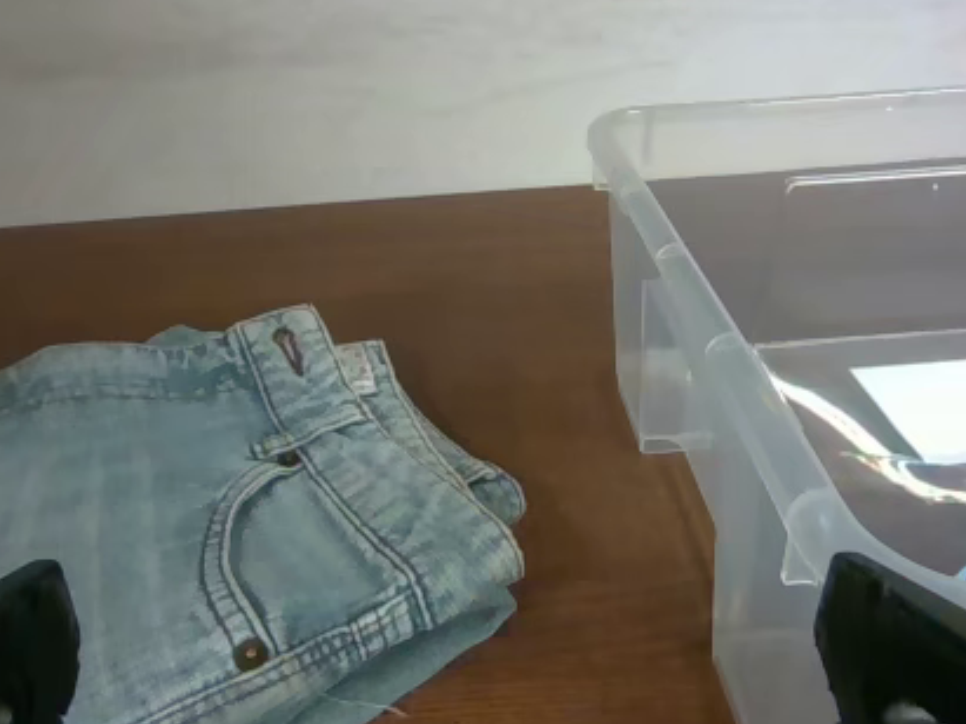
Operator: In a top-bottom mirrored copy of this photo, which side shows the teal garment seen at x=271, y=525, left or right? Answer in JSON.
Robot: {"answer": "left"}
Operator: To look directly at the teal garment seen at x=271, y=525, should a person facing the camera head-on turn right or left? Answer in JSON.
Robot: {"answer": "right"}
